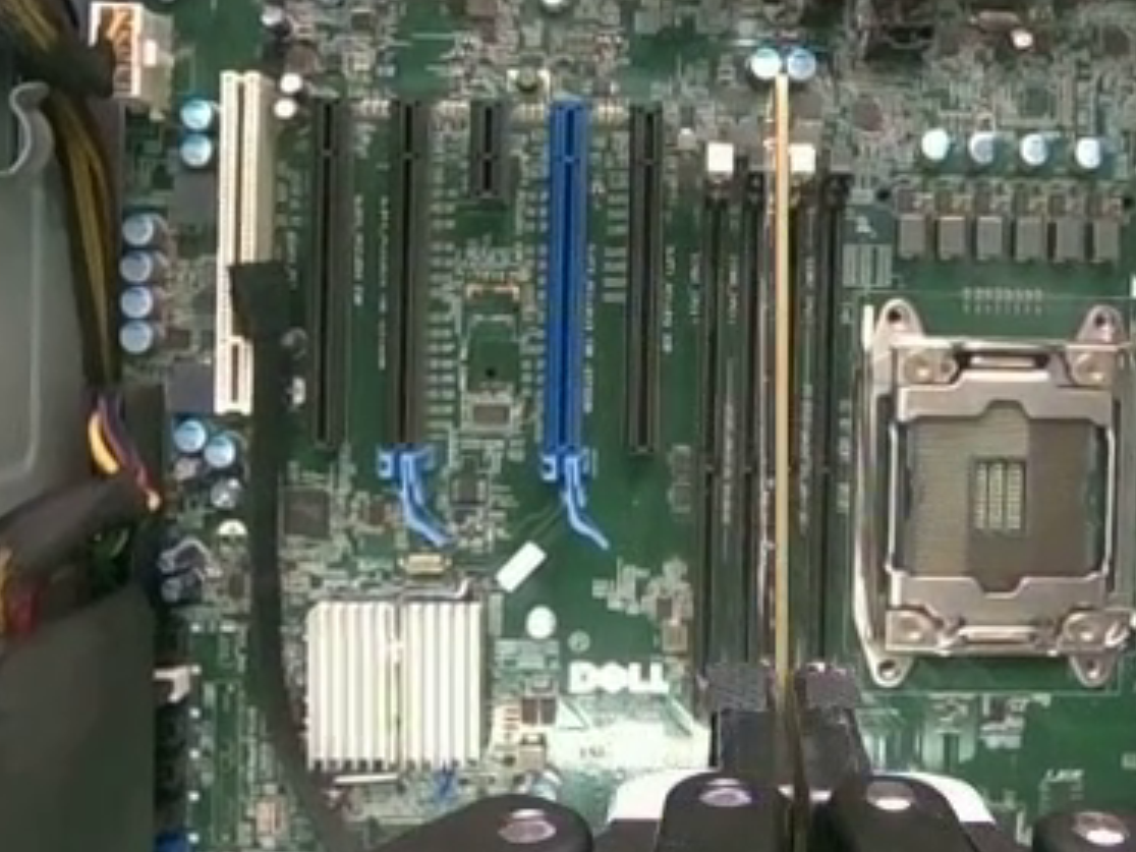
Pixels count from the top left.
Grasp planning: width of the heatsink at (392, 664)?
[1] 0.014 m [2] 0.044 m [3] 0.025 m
[2]
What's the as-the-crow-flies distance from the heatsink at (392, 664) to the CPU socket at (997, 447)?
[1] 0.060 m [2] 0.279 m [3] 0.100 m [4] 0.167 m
[4]
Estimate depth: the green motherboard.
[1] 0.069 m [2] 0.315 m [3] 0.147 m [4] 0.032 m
[2]
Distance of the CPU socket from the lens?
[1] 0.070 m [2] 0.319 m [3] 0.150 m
[2]
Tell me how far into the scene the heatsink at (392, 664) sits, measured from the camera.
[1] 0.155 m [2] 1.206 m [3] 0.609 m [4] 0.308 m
[4]
